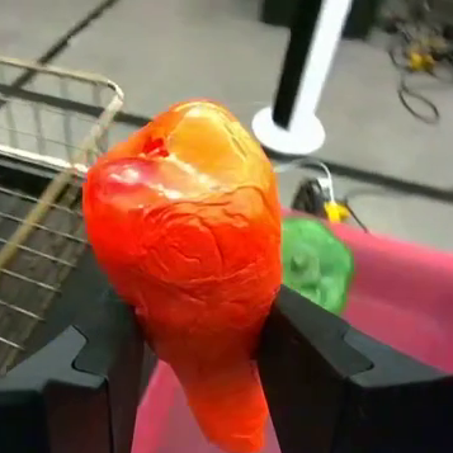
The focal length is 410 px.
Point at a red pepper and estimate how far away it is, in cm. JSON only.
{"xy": [184, 211], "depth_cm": 7.4}
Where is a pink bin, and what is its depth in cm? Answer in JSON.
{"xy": [432, 305], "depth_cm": 29.9}
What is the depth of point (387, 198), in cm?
158.1
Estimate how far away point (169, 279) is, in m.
0.079
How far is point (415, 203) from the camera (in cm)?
156.4
